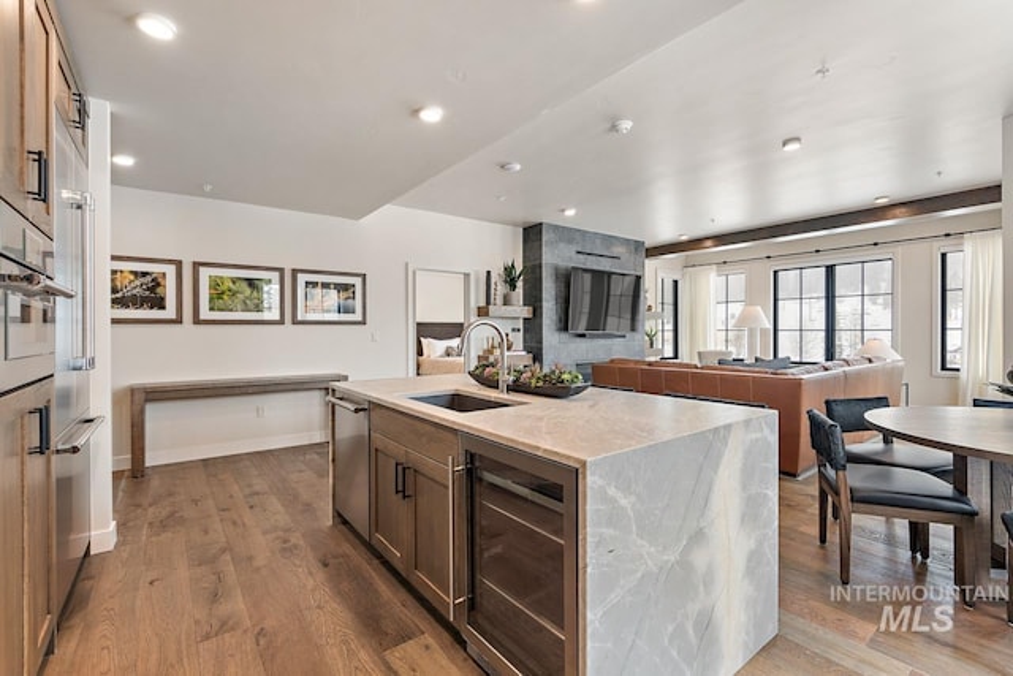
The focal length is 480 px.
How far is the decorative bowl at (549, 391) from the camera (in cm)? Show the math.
Endpoints: (508, 389), (586, 389)
Real size: about 37.4 cm
Size in the image = 586 - 508 = 78 px
Distance = focal length * real size / size in the image = 480 * 37.4 / 78 = 230.2 cm
